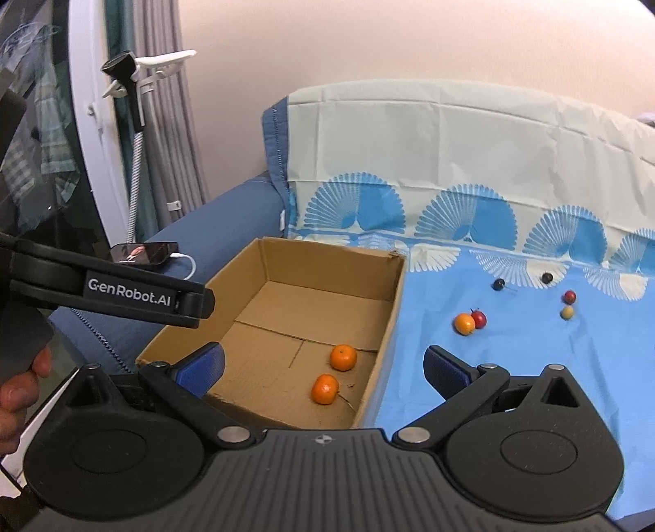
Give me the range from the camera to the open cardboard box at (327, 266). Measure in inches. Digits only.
22.3
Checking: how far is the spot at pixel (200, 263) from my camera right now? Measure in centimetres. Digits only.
52.7
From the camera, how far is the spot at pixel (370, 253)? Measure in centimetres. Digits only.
52.2
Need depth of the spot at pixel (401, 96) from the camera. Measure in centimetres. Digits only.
65.5
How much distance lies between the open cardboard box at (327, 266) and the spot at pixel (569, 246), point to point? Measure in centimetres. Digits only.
65.3
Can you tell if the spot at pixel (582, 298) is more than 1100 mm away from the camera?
No.
